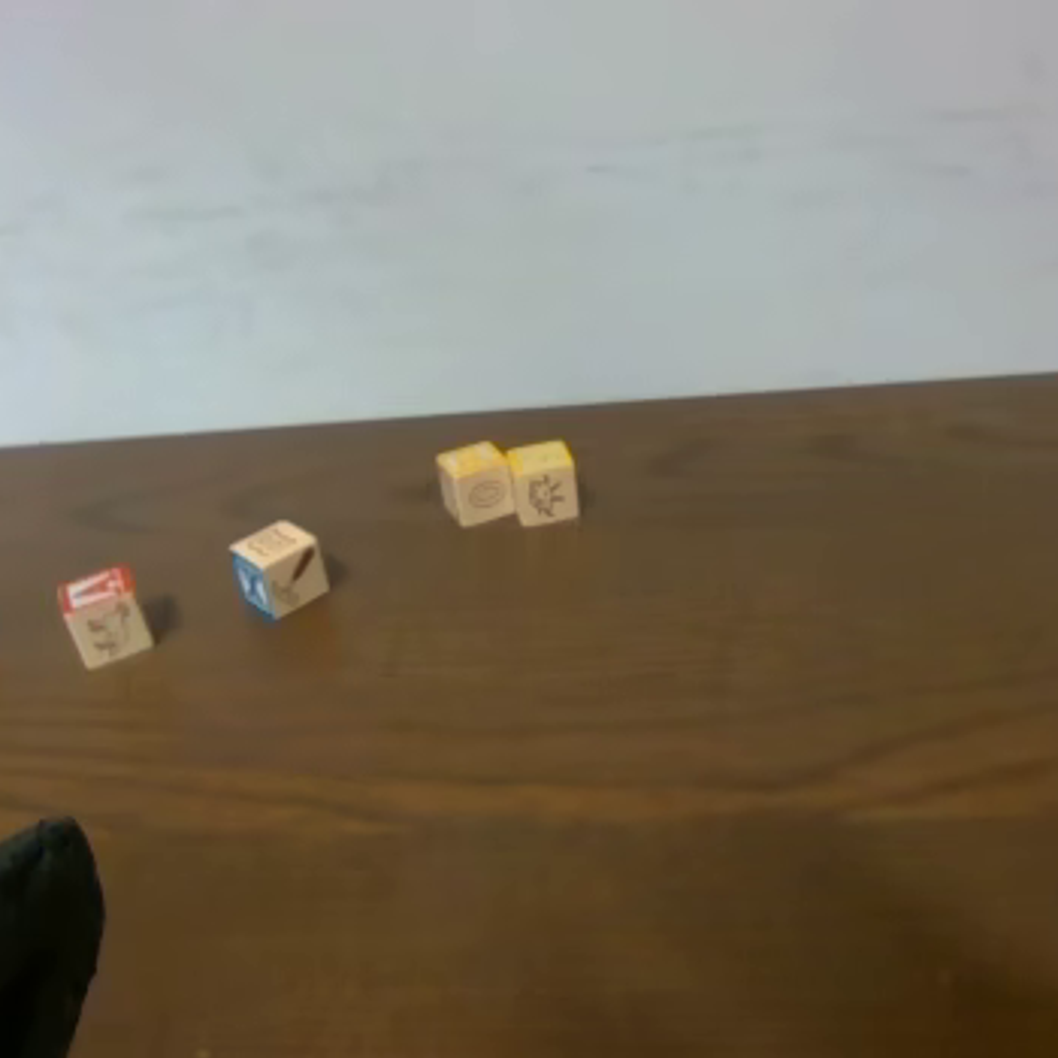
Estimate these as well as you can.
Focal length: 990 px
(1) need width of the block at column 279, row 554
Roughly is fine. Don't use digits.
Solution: thirty-seven millimetres
